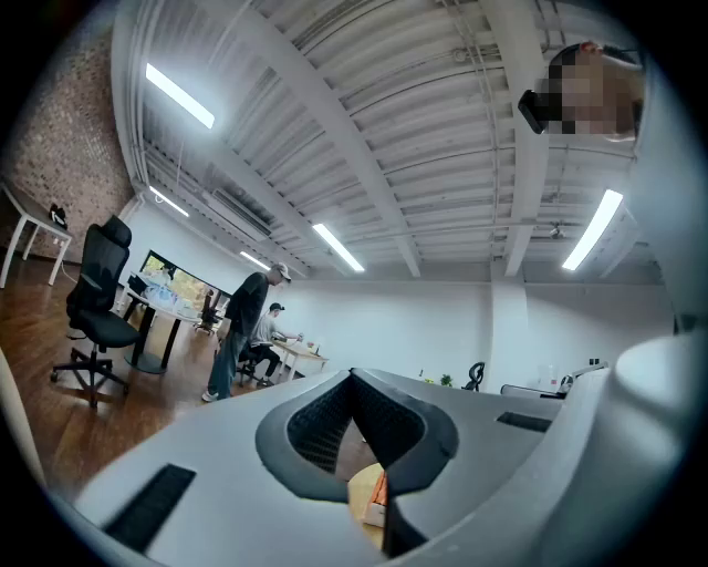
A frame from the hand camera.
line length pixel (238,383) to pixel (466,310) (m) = 3.7
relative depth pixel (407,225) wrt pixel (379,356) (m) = -0.6
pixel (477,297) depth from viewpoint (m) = 2.5
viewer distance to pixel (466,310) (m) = 2.5
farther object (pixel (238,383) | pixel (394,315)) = pixel (394,315)
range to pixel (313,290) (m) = 4.8
